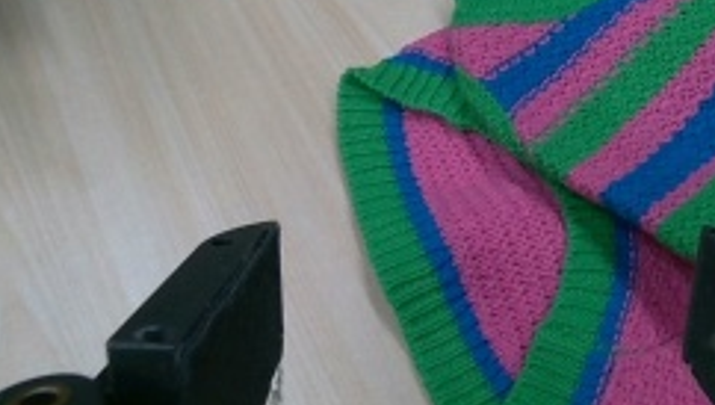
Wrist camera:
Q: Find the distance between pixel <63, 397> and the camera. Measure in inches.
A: 2.7 inches.
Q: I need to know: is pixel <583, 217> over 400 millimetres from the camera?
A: Nope.
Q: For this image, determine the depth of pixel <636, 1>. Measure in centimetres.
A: 20.8 centimetres.
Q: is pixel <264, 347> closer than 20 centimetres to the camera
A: Yep.
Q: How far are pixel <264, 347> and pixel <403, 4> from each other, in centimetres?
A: 19.1 centimetres.
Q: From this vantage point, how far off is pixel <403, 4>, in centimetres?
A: 25.3 centimetres.
